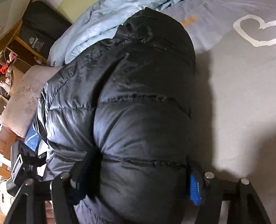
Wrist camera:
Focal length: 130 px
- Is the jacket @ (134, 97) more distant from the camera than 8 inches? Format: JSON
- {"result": false}
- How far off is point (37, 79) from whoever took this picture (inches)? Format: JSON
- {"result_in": 30.1}
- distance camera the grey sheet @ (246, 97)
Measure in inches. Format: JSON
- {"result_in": 4.4}
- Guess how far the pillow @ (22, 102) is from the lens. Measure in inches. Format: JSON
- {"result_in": 25.9}
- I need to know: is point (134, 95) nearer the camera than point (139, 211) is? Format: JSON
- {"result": false}
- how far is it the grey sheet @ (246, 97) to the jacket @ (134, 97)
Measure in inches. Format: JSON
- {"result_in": 4.9}
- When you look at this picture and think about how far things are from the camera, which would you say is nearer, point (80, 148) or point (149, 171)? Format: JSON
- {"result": "point (149, 171)"}
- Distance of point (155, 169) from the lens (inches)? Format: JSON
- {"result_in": 3.1}
